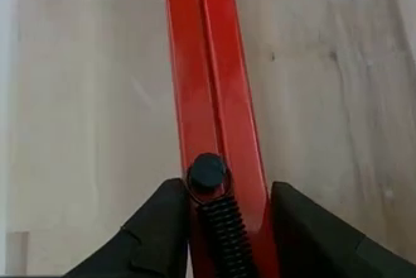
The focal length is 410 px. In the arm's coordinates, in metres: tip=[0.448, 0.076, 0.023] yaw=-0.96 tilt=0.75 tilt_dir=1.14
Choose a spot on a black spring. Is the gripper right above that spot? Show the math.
Black spring: pixel (230, 268)
Spot straight below the gripper: (232, 203)
Offset right in the picture ≈ 0.005 m
Offset up in the picture ≈ -0.016 m
Picture right, in the arm's axes = (cos(yaw), sin(yaw)) = (cos(-0.96), sin(-0.96)) = (0.574, -0.819)
Picture up, in the arm's axes = (-sin(yaw), cos(yaw)) = (0.819, 0.574)
Move = offset right × picture right + offset up × picture up = 0.005 × (0.574, -0.819) + (-0.016) × (0.819, 0.574) = (-0.010, -0.013) m
Goal = tip + move = (0.448, 0.076) + (-0.010, -0.013) = (0.438, 0.063) m
Distance to move = √((-0.010)² + (-0.013)²) = 0.016 m
Lined up (within 0.02 m)? 0.016 < 0.02, so yes
